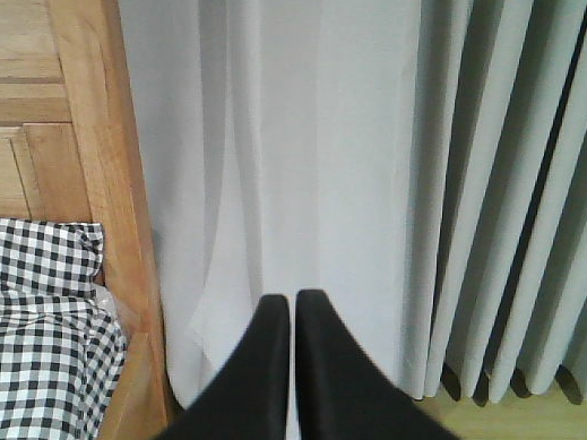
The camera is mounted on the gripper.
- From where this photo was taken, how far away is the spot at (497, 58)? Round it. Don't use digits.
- thirty-three inches
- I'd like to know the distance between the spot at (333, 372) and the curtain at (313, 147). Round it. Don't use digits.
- thirty inches
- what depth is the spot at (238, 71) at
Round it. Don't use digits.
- thirty inches
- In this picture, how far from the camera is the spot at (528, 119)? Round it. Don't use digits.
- thirty-six inches
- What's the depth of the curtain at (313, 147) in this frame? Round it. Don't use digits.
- thirty-three inches
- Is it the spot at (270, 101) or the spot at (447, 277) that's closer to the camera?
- the spot at (270, 101)
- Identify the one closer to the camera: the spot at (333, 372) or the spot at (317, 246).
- the spot at (333, 372)
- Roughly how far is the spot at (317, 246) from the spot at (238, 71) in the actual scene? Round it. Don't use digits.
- twelve inches
